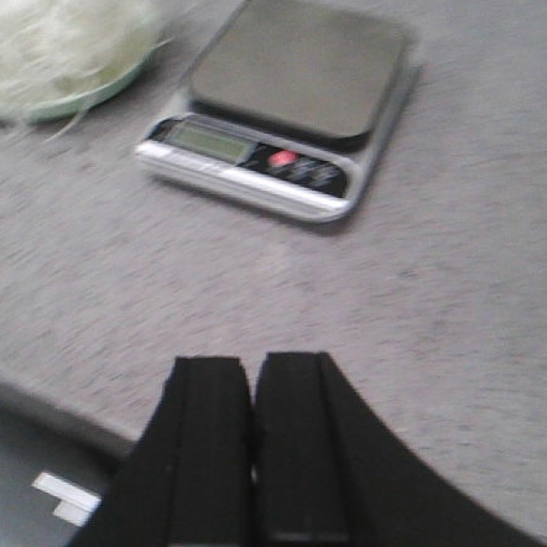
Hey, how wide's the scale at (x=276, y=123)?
~14.6 cm.

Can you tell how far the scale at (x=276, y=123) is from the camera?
~40.2 cm.

